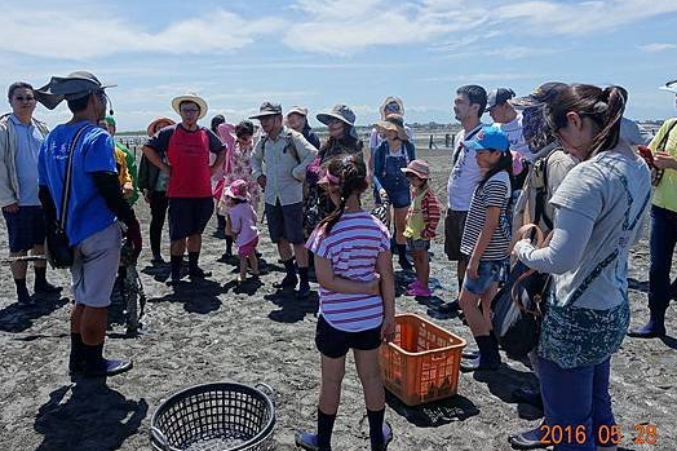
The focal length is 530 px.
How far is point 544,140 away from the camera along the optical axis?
343 centimetres

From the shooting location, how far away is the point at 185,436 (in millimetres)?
3296

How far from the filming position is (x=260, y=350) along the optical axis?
5.16 m

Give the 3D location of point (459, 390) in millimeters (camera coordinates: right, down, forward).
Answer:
(979, 1343, 4328)

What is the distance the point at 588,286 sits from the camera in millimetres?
2464

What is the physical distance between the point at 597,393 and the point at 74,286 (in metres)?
3.86

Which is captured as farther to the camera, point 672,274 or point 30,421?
point 672,274

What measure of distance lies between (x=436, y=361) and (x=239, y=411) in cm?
149

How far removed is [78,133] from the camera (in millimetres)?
3961

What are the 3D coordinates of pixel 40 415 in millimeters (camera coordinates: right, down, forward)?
(-2265, 1444, 3934)

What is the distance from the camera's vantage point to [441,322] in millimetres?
5832

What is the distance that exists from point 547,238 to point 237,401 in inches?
83.6

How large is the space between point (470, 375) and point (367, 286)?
197cm

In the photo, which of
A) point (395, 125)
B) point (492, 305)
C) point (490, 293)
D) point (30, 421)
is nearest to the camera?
point (492, 305)

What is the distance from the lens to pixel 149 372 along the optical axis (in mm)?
4659

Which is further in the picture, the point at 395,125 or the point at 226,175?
the point at 226,175

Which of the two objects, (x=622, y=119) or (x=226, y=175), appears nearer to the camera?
(x=622, y=119)

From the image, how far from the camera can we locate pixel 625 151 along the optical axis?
2408mm

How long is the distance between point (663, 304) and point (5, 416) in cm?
591

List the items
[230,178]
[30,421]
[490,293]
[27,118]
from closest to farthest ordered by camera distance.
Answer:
1. [30,421]
2. [490,293]
3. [27,118]
4. [230,178]

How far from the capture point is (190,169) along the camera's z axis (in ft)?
22.2

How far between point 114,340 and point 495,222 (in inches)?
152

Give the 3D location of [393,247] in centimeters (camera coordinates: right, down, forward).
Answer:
(88, 35, 851)
